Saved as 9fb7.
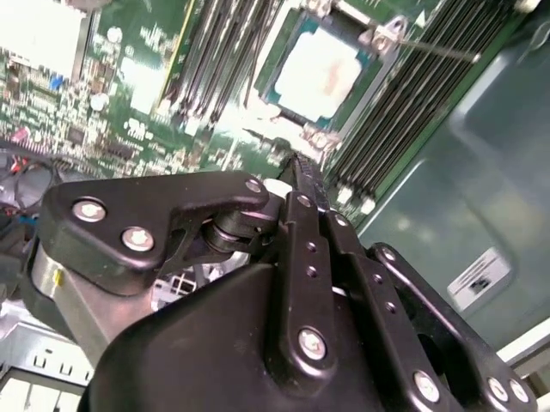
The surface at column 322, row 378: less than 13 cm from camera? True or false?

True.

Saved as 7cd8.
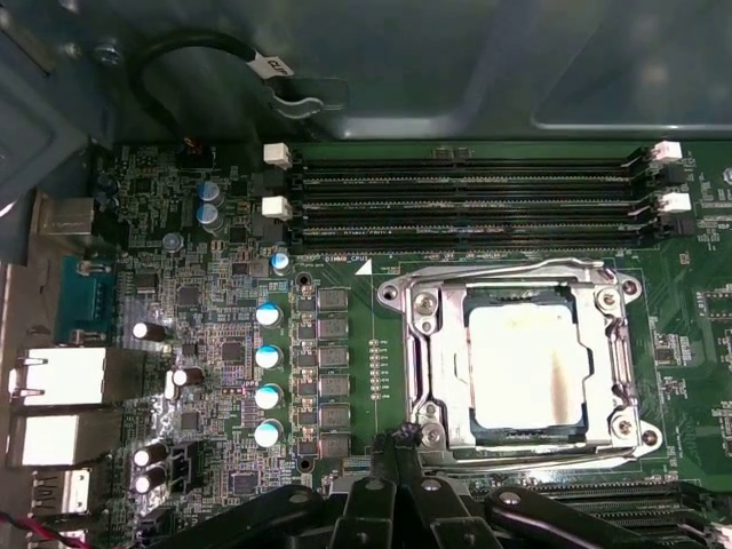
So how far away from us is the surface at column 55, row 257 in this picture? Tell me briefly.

Close to 15.3 cm.

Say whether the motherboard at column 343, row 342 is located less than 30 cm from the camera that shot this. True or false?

True.

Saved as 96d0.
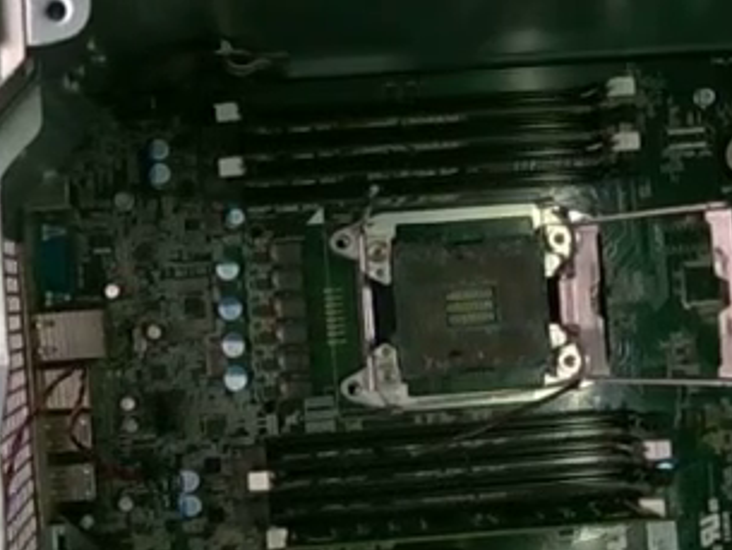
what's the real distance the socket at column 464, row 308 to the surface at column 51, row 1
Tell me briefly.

Looks like 21.0 cm.

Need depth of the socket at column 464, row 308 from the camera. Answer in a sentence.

I'd say 37.3 cm.

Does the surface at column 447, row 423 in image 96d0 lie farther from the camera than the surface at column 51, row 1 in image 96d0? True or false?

True.

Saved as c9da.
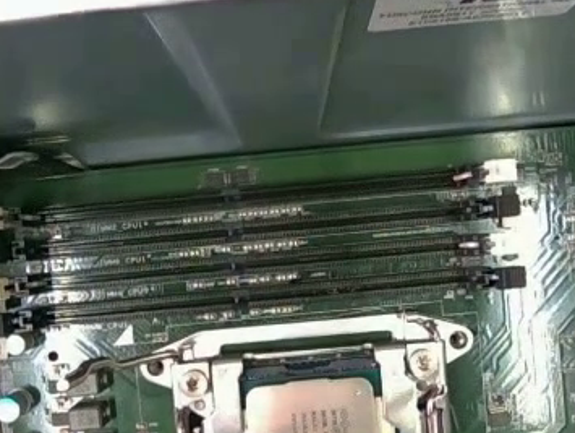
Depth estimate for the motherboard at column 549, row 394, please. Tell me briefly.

Roughly 19.9 cm.

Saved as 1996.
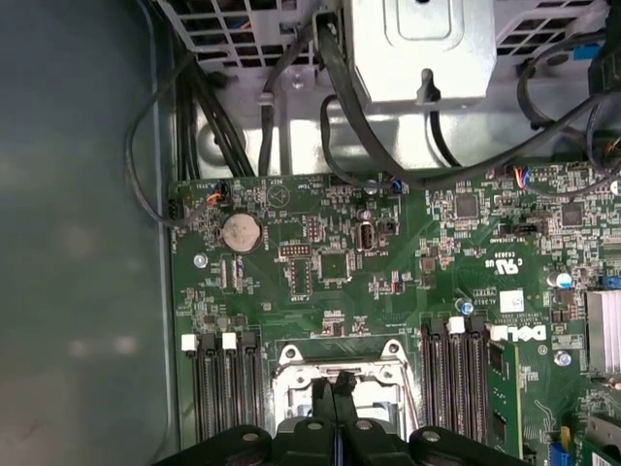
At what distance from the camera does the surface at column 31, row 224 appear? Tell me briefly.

Estimated at 11.1 cm.

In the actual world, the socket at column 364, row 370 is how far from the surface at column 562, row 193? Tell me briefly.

approx 14.6 cm

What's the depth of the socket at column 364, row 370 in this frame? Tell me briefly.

About 20.6 cm from the camera.

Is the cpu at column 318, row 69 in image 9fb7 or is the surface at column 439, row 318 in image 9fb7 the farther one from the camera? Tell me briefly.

Farther: the cpu at column 318, row 69 in image 9fb7

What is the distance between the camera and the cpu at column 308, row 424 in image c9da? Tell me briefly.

Around 19.0 cm.

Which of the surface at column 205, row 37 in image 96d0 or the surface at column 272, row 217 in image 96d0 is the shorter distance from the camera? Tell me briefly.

The surface at column 205, row 37 in image 96d0.

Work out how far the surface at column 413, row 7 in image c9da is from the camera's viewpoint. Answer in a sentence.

The camera is 9.1 cm from the surface at column 413, row 7 in image c9da.

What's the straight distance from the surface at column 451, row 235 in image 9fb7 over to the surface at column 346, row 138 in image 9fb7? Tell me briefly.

~9.5 cm

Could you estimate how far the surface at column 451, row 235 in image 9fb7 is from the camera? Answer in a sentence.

I'd estimate 18.6 cm.

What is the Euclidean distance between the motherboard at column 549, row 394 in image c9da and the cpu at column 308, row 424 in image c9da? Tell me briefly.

roughly 7.7 cm

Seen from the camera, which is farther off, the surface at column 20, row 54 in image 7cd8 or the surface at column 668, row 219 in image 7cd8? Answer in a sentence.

The surface at column 668, row 219 in image 7cd8 is further.

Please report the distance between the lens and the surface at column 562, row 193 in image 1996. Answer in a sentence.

The camera is 21.0 cm from the surface at column 562, row 193 in image 1996.

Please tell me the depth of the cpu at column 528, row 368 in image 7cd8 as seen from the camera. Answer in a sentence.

Its depth is about 16.3 cm.

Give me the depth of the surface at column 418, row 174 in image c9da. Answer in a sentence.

I'd say 19.9 cm.

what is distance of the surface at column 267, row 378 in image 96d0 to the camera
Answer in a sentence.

It's about 36.1 cm away.

